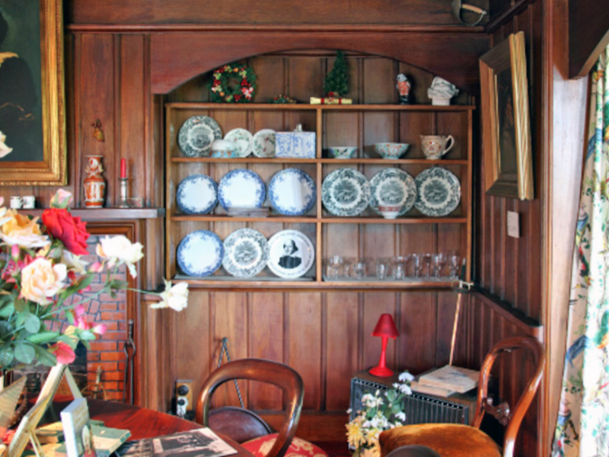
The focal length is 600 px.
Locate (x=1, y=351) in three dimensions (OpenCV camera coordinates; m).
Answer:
(-0.60, 0.24, 1.20)

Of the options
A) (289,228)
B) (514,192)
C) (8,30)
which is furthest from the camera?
(289,228)

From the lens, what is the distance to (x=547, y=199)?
7.45 feet

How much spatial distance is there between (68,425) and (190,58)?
2276 mm

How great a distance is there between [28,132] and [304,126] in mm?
1471

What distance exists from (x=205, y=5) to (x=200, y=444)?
2.32m

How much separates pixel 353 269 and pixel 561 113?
1.55 m

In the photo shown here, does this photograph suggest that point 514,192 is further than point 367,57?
No

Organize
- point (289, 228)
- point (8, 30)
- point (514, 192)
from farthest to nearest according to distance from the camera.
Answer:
point (289, 228) > point (8, 30) > point (514, 192)

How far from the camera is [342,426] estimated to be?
3.45 m

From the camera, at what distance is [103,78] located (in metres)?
3.12

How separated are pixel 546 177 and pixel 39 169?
2428 mm

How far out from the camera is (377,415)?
9.02 ft

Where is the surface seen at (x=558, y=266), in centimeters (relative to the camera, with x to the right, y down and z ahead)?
(98, 15, 227)

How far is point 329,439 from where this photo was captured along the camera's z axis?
344cm

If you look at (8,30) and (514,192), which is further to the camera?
(8,30)

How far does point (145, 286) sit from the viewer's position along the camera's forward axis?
3.10 meters

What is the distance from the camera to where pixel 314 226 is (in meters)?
3.54

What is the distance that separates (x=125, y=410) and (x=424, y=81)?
8.14 ft

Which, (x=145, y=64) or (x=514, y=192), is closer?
(x=514, y=192)

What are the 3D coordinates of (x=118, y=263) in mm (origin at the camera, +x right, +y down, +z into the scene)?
(-394, 75, 1272)

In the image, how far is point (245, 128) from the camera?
3.51 meters

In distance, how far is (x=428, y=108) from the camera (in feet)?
10.8
